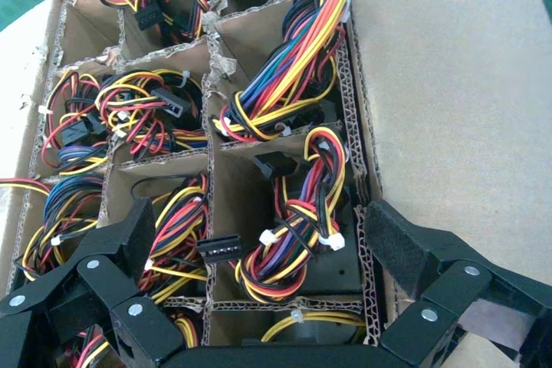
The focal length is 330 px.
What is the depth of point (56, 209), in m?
0.233
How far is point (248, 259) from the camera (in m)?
0.137
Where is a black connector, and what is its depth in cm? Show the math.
Location: (220, 248)
Opposite edges: (198, 252), (241, 246)
Size in the image = sqrt((241 - 198)**2 + (252 - 246)**2) = 43 px
Real size ~ 2.2 cm
Distance = focal length * real size / size in the image = 330 * 2.2 / 43 = 16.9 cm
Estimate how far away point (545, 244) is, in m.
0.129
